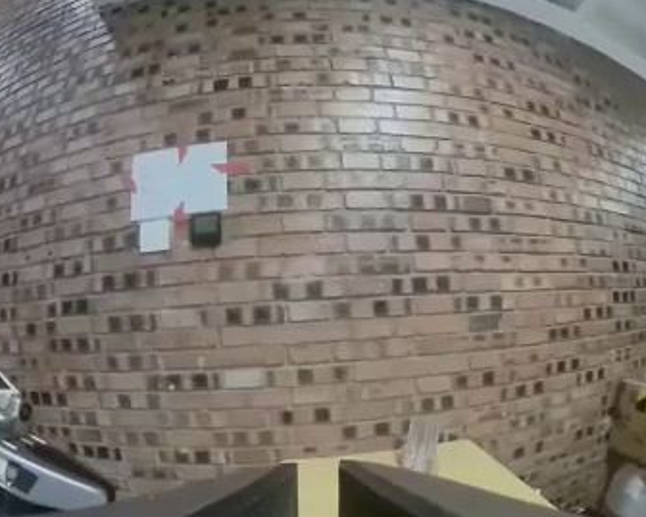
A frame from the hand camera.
Measured from the camera, the farther of the surface at (464, 348) and the card holder located at (420, 450) is the surface at (464, 348).
Measured from the camera, the farther of the surface at (516, 483) and the surface at (245, 189) is the surface at (245, 189).
The depth of the surface at (435, 118) minus the depth of the surface at (398, 362) comes out to 13 centimetres.
From the viewpoint of this photo, the surface at (331, 145) is 87 centimetres away.
Along the camera's viewing axis, the surface at (70, 296) is 74 centimetres out.
